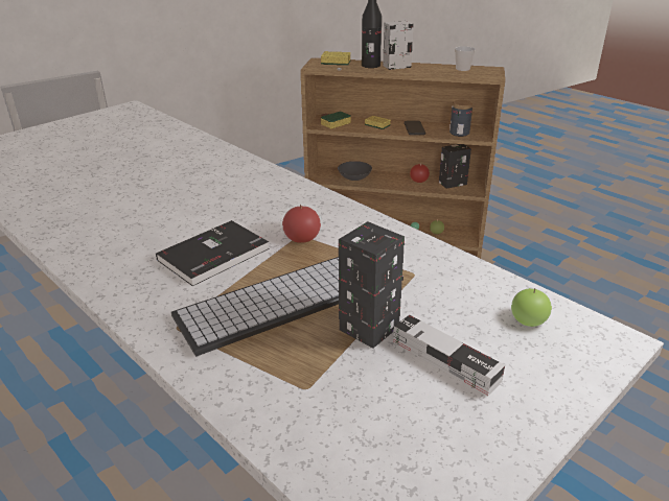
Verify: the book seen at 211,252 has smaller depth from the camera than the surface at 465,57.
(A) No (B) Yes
B
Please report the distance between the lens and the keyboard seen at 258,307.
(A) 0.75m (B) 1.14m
B
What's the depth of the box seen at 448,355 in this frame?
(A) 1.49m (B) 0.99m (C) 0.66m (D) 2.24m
B
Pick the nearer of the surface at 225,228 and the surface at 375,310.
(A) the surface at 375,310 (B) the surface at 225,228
A
